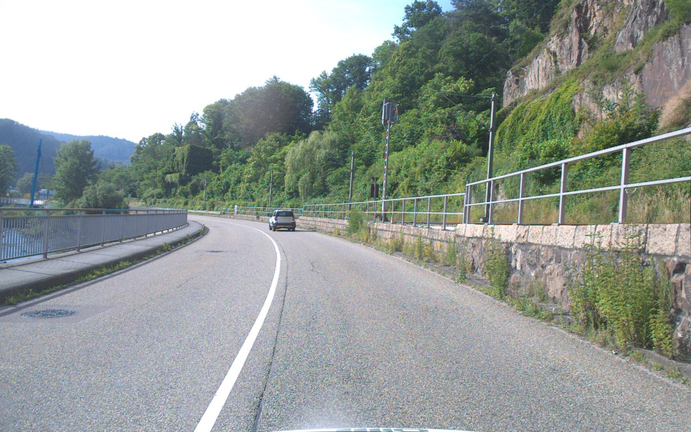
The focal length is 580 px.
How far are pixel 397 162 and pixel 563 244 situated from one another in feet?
174

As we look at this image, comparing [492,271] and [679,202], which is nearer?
[492,271]

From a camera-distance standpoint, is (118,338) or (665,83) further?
(665,83)

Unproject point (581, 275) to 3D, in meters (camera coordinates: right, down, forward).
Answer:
(3.08, 0.81, 7.77)

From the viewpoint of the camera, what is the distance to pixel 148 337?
7290mm

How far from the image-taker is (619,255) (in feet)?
25.2

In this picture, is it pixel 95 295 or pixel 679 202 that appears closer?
pixel 95 295

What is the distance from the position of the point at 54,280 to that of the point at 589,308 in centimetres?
973

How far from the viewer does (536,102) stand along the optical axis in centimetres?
5033

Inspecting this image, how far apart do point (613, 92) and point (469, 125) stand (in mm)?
25294

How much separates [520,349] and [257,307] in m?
4.50

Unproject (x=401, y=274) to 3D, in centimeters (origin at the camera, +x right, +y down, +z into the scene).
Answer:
(127, 148, 1458)

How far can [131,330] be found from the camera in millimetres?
7527

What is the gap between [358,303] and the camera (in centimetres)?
995

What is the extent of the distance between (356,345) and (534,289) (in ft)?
14.9

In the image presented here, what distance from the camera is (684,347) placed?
5968 millimetres

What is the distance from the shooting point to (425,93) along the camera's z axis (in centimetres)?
7694

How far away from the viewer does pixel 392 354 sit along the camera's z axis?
21.2 ft

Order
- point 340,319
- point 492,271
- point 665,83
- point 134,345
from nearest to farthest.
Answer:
point 134,345
point 340,319
point 492,271
point 665,83

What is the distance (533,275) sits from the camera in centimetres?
1060

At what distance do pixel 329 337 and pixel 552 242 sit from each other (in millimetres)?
4636

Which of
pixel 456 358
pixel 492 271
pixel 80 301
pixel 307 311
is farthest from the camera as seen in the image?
pixel 492 271

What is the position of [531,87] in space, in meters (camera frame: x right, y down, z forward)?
(17.17, -11.35, 55.33)
